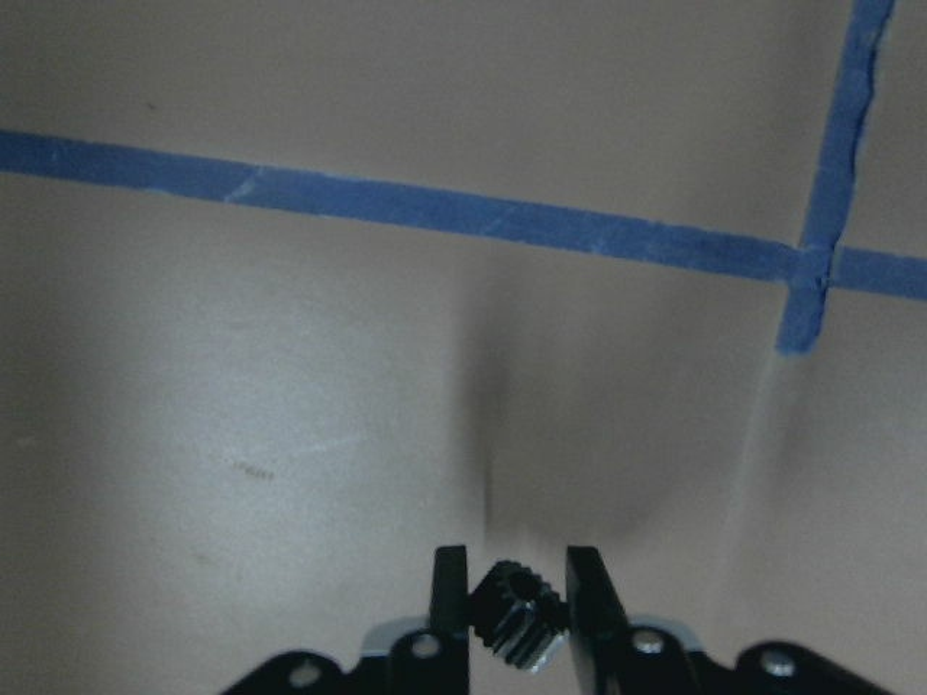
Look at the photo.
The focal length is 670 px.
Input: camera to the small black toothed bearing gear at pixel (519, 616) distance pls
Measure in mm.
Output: I'd say 141 mm.
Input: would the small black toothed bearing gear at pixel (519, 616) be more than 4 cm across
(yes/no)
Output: No.
